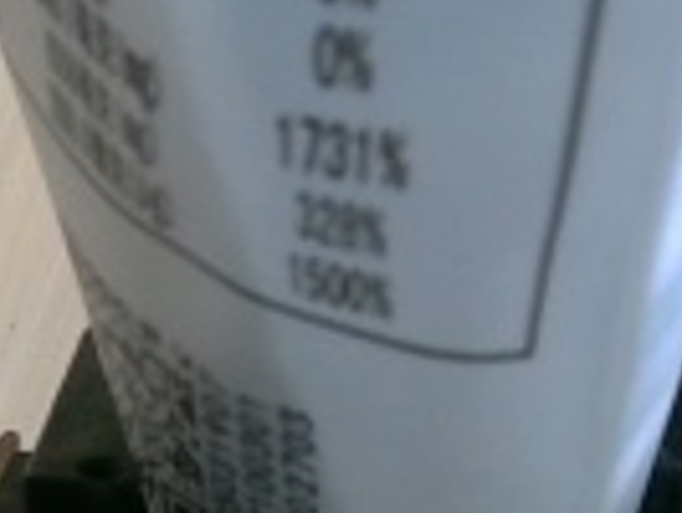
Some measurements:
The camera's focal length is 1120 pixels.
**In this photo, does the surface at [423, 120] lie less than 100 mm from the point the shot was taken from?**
Yes

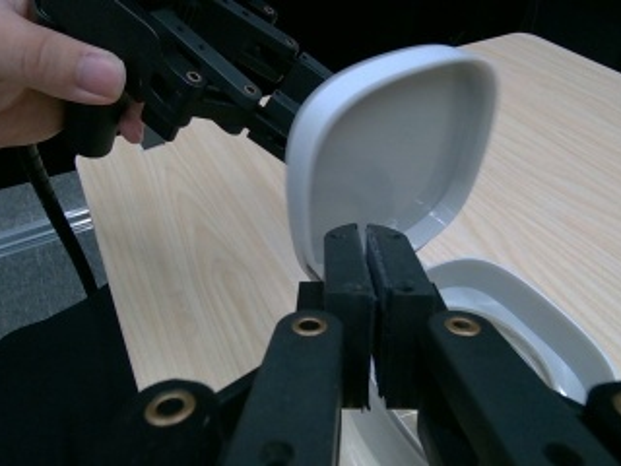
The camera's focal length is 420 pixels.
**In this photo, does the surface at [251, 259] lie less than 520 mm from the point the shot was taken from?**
Yes

